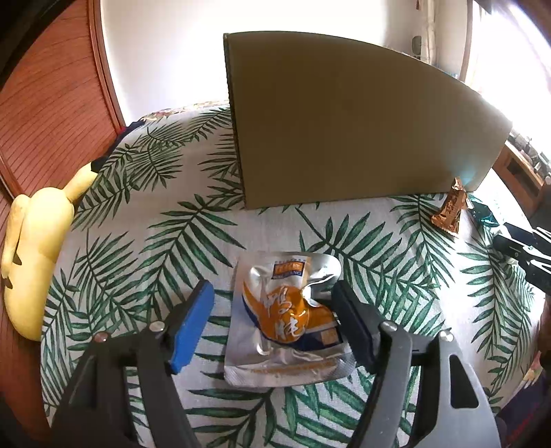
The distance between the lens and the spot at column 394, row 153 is 12.8 centimeters.
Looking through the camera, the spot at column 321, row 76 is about 8.2 centimeters away.
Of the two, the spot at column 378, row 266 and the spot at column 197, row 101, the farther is the spot at column 197, row 101.
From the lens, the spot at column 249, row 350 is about 9.3 centimeters away.
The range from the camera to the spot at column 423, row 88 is 8.2 centimeters.
